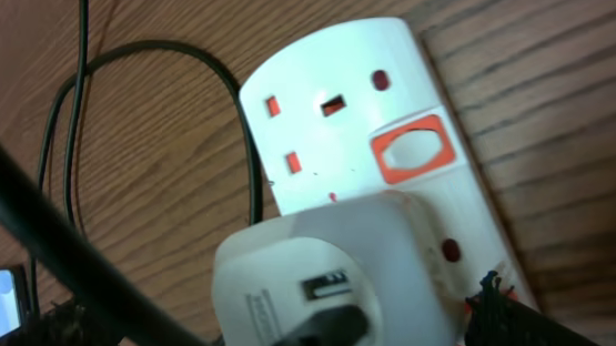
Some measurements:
Query: Can you tell how far the point at (121, 281) is from the camera?
Result: 42 millimetres
Query: For this photo, is the point at (555, 225) or the point at (407, 276) closer to the camera?
Result: the point at (407, 276)
Query: Estimate how far from the lens the point at (441, 6) is.
Result: 125 millimetres
Query: Roughly how far is the point at (173, 99) from the point at (121, 281) in the actual scene?
Result: 171 millimetres
Query: Relative to the camera, is the point at (393, 155) nearer than the point at (413, 284)?
Result: no
